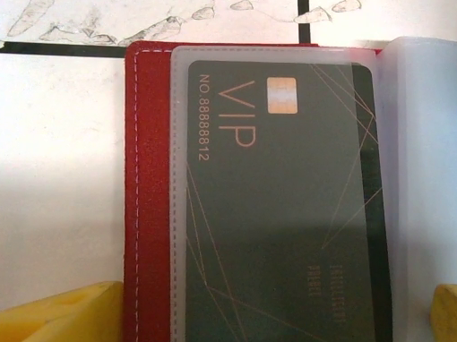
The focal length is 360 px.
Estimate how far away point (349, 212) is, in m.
0.098
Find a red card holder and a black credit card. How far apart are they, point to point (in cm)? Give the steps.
Red card holder: pixel (150, 225), depth ≈ 9.3 cm
Black credit card: pixel (277, 225), depth ≈ 9.5 cm
Difference in the image plane ≈ 3.3 cm
Depth difference = 9.5 - 9.3 = 0.2 cm
Distance = √(difference in the image plane² + depth difference²) = √(3.3² + 0.2²) = 3.3 cm
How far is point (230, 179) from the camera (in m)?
0.096
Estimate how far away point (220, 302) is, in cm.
9.0
